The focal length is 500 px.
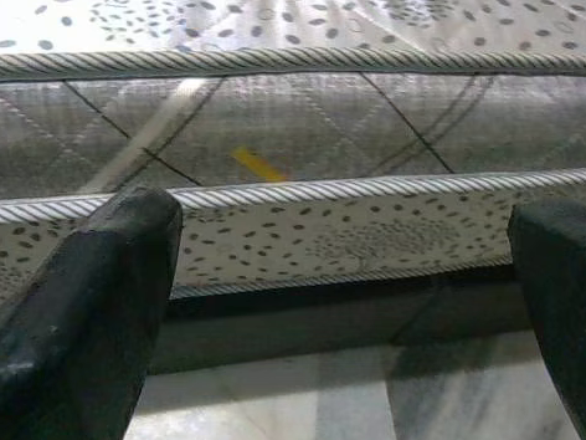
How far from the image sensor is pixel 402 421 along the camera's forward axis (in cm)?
57.7

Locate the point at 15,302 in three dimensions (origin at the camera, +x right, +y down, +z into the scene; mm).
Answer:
(-34, 10, 63)

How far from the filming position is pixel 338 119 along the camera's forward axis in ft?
0.839

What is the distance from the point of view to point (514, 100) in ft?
0.873

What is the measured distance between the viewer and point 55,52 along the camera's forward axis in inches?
9.11

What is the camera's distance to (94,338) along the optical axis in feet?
0.210

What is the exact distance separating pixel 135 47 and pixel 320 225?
147 millimetres

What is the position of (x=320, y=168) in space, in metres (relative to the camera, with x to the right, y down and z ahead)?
(0.015, -0.028, 0.271)

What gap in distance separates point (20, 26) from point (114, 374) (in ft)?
0.747

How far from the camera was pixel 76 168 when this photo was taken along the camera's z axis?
0.813 feet

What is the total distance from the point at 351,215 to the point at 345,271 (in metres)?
0.087

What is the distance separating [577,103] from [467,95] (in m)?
0.068

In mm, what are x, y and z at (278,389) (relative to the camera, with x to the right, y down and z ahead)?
(-16, 187, 572)

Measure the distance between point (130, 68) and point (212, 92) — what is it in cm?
3.9

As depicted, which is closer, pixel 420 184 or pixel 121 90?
pixel 121 90

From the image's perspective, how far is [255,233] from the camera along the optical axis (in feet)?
1.015

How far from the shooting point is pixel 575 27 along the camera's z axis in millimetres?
287

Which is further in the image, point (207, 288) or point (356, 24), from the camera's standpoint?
point (207, 288)

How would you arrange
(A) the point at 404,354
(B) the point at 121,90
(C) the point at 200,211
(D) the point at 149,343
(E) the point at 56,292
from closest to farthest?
1. (E) the point at 56,292
2. (D) the point at 149,343
3. (B) the point at 121,90
4. (C) the point at 200,211
5. (A) the point at 404,354

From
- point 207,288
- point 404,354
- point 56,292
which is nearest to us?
point 56,292

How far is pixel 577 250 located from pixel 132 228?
6.7 cm

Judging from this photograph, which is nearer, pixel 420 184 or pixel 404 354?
pixel 420 184

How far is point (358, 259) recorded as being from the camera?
36.9 centimetres
